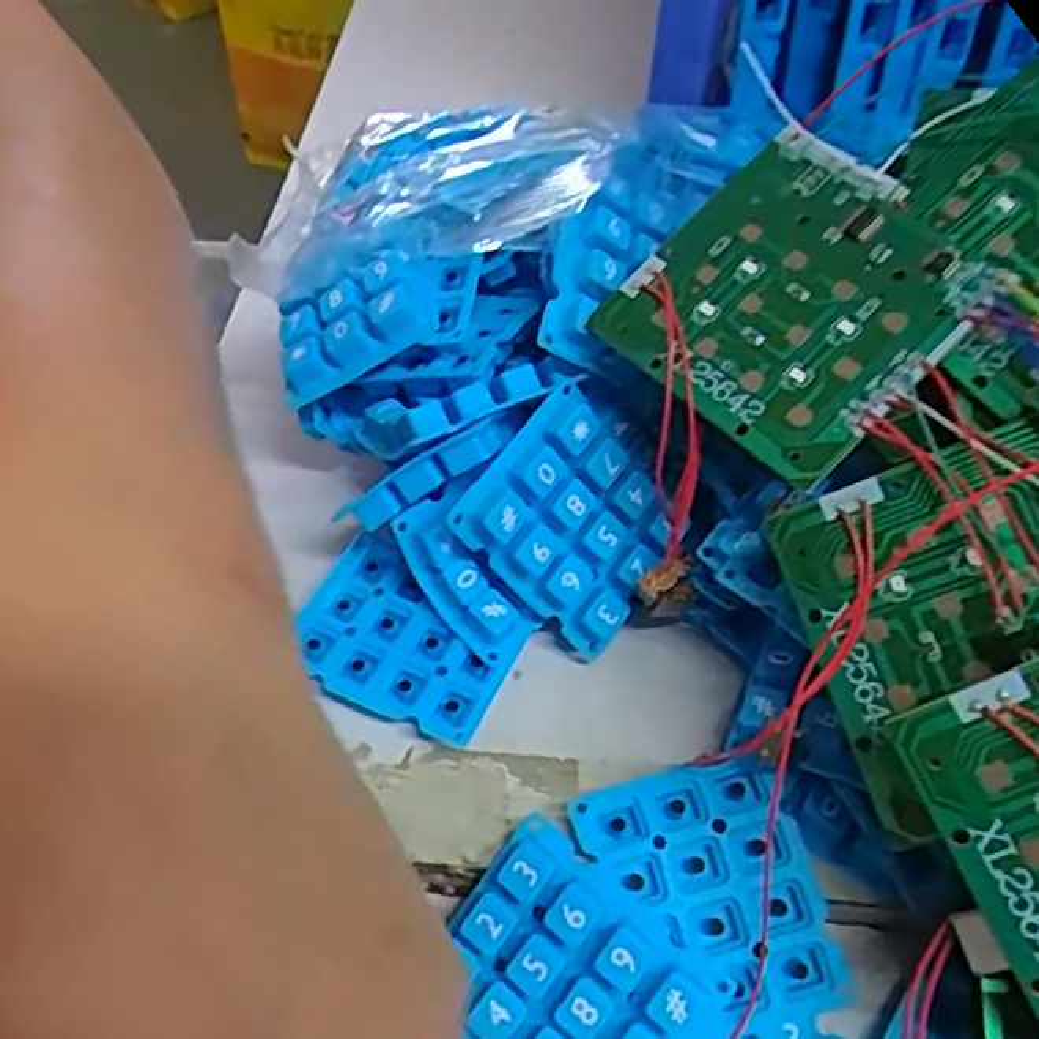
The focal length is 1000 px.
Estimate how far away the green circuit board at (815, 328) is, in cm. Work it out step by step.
Endpoints: (896, 181), (695, 409)
Actual size: about 7.3 cm
Apparent size = sqrt((896 - 695)^2 + (409 - 181)^2) = 304 px
Distance from the camera = focal length * actual size / apparent size = 1000 * 7.3 / 304 = 24.0 cm
